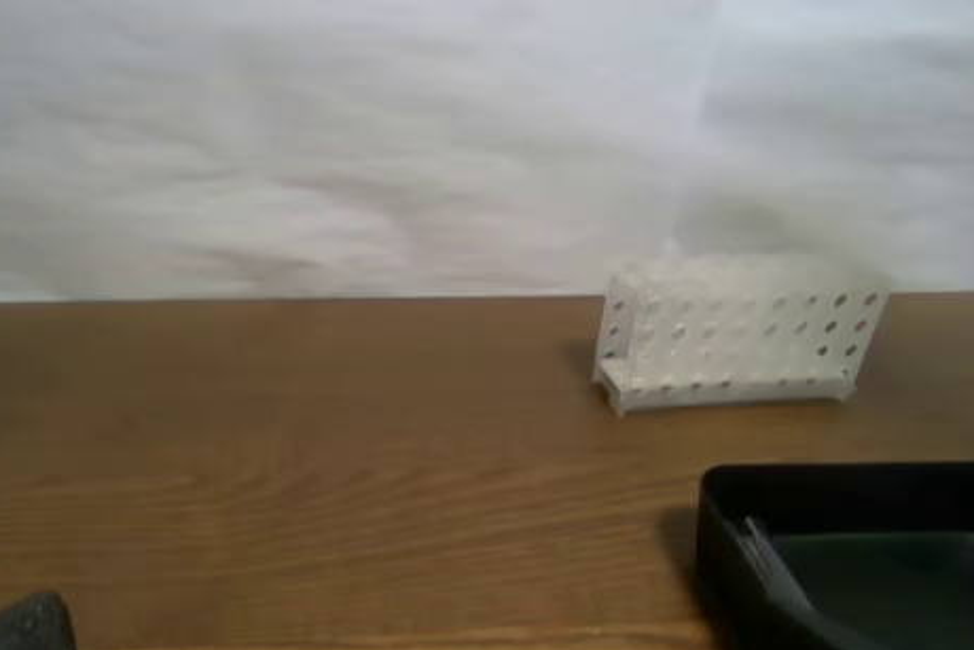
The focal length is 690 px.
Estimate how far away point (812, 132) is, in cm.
58.2
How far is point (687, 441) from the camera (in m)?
0.44
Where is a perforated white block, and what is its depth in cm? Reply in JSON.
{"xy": [729, 327], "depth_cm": 45.0}
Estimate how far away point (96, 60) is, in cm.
52.4
